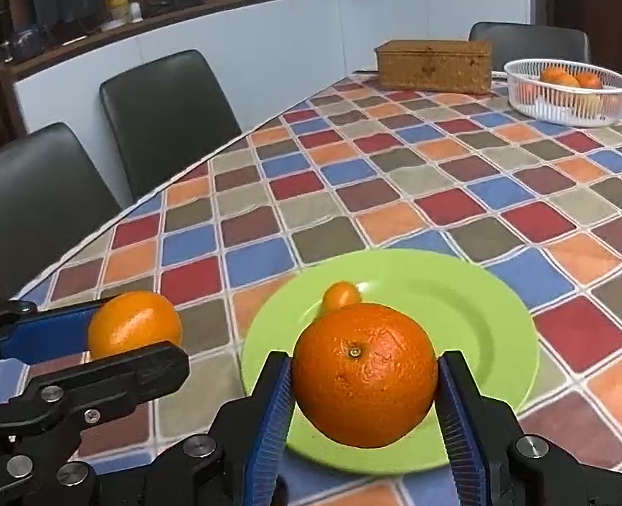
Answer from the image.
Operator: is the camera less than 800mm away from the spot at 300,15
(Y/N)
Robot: N
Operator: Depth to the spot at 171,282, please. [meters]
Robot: 0.453m
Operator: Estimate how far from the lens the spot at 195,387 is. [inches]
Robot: 13.0in
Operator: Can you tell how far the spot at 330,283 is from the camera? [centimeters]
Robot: 38.6cm
